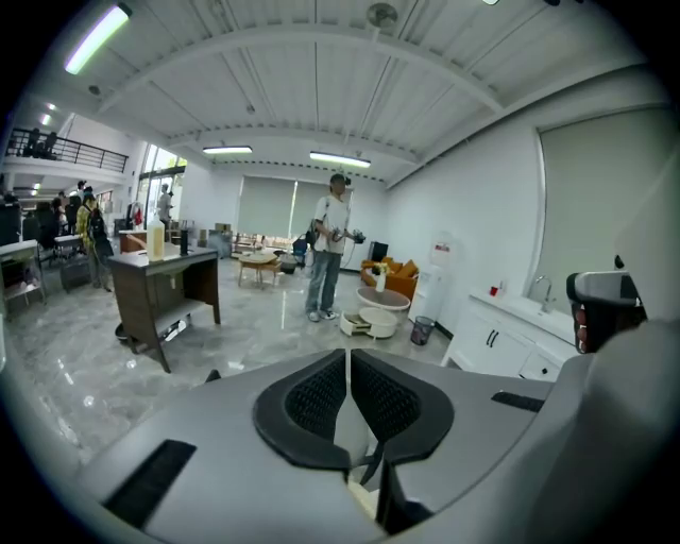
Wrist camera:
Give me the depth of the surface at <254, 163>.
Roughly 3.62 metres
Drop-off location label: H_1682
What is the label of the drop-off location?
The drop-off location is labelled H_1682.
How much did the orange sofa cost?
I can't tell from the photo.
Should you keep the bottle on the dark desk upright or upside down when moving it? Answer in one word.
Upright
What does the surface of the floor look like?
It is shiny and grey with a marble-like pattern.
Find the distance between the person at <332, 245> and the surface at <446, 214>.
Roughly 1.83 metres
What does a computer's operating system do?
It manages the computer's hardware and lets other programs run on it.
